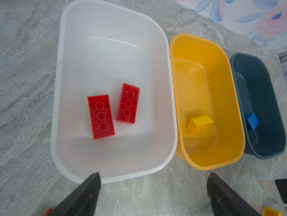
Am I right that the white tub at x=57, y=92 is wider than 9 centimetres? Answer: Yes
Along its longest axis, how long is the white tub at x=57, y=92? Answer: 24.6 centimetres
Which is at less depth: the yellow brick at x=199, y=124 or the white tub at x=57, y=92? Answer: The white tub
